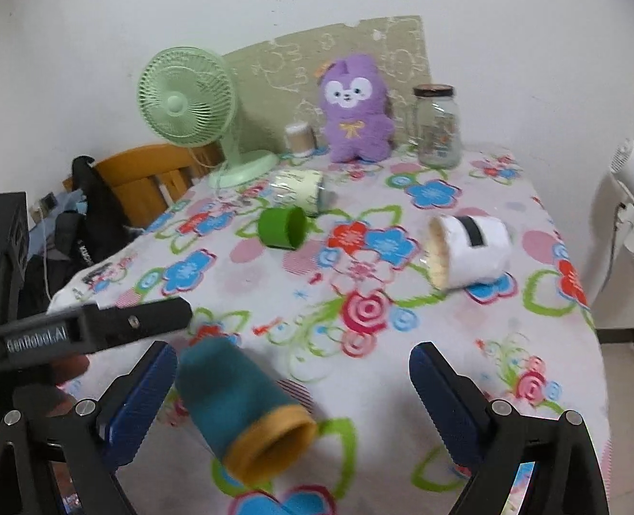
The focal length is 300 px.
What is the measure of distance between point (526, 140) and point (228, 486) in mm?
748

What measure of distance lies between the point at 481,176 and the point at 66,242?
1.238m

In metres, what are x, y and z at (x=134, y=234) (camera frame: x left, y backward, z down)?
(0.717, -1.007, -0.093)

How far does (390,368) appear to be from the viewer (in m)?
0.219

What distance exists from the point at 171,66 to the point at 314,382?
55.5 cm

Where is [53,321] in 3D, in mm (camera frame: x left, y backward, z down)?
(101, -78, 25)

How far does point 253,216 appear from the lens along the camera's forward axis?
466 mm

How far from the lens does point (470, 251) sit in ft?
0.735

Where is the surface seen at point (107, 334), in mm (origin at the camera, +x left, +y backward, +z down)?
(88, -99, 33)

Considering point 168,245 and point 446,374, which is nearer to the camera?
point 446,374

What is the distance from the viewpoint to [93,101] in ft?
2.354

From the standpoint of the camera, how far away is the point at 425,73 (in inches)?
19.17

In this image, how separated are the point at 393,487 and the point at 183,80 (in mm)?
620

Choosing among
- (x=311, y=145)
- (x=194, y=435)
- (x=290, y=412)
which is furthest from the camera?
(x=311, y=145)

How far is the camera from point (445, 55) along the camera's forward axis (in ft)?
1.468

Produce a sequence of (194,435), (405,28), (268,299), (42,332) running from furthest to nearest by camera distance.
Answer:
1. (405,28)
2. (268,299)
3. (194,435)
4. (42,332)

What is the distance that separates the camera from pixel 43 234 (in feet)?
2.840

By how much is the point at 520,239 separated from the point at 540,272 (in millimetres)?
59

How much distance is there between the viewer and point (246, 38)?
52.5 centimetres

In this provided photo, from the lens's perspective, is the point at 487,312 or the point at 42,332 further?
the point at 487,312

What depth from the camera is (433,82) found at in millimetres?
494

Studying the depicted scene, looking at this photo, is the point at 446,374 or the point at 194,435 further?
the point at 194,435

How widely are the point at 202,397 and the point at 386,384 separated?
13.5 cm
